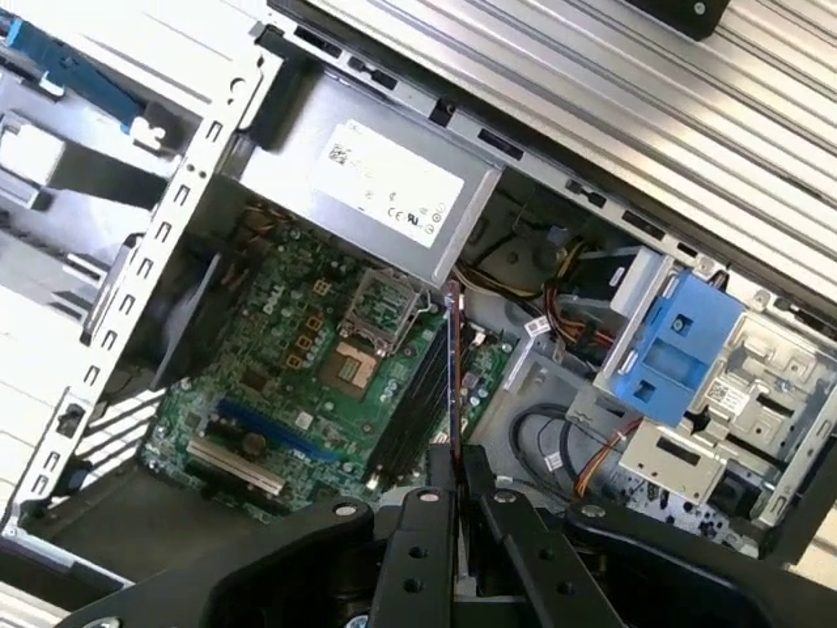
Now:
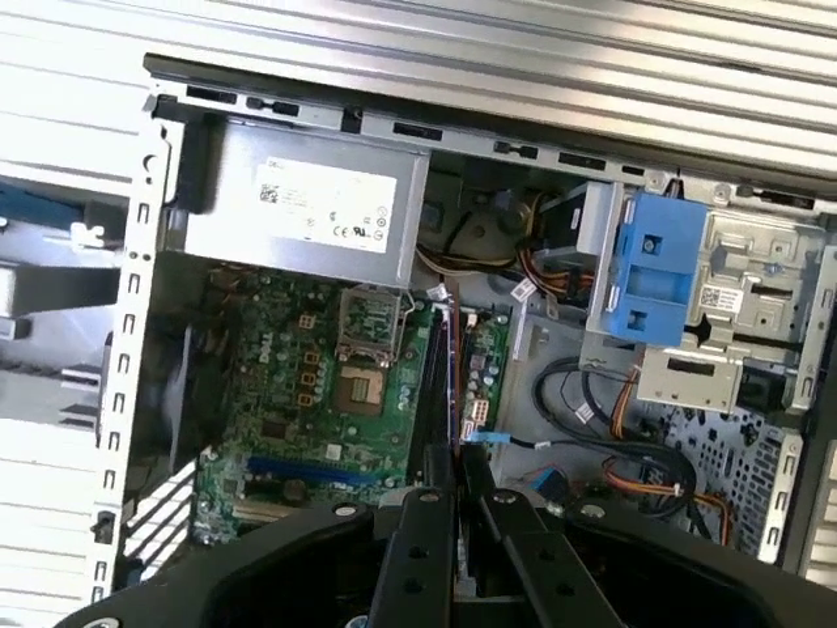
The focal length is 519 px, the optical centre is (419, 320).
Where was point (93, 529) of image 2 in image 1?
[60, 418]
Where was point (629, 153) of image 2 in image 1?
[690, 233]
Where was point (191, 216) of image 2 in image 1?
[257, 150]
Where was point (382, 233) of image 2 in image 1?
[433, 228]
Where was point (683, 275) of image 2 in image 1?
[700, 362]
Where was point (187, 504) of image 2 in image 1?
[145, 424]
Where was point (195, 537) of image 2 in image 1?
[142, 458]
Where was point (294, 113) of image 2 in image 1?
[391, 86]
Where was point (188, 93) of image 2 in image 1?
[296, 33]
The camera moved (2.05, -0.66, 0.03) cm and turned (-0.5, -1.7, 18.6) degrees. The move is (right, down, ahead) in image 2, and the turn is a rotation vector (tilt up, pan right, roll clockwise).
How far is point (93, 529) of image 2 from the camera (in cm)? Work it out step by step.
Match in image 1: (60, 418)
Lens distortion: small
Without the rotation = (60, 418) rotated by (0.5, 1.7, -18.6) degrees = (131, 516)
Shift in x = 131 - 93 = 38 px
Pixels from centre = 131 - 419 = -288 px
Depth = (focal length * move right - pixels from centre * move ahead) / shift = (519 * 2.05 - (-288) * 0.03) / 38 = (1063.95 - (-8.64)) / 38 = 1072.59 / 38 = 28.2 cm
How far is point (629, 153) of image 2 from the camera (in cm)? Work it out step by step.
Match in image 1: (690, 233)
Lens distortion: small
Without the rotation = (690, 233) rotated by (0.5, 1.7, -18.6) degrees = (667, 141)
Shift in x = 667 - 629 = 38 px
Pixels from centre = 667 - 419 = 248 px
Depth = (focal length * move right - pixels from centre * move ahead) / shift = (519 * 2.05 - 248 * 0.03) / 38 = (1063.95 - 7.44) / 38 = 1056.51 / 38 = 27.8 cm
